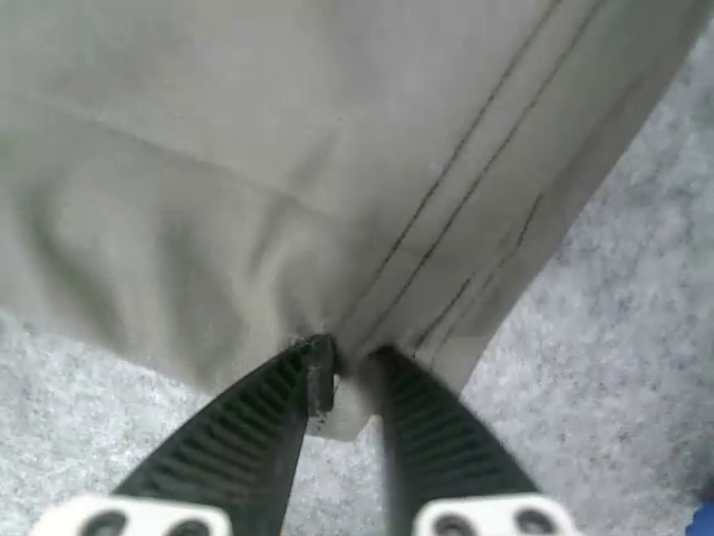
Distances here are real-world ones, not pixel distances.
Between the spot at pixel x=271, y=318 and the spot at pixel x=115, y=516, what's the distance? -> Around 7.2 centimetres.
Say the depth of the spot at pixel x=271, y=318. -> Around 14.0 centimetres.
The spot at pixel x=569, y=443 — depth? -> Around 16.8 centimetres.
